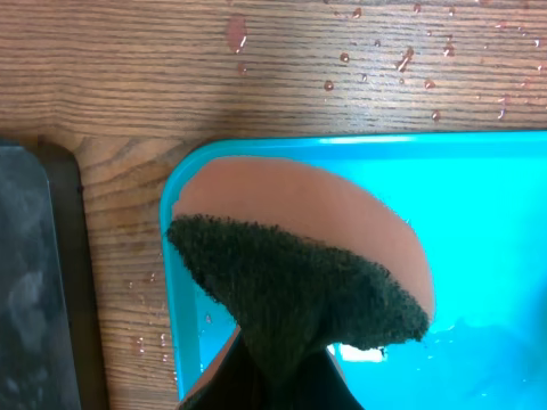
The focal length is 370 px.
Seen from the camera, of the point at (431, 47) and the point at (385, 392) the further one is the point at (385, 392).
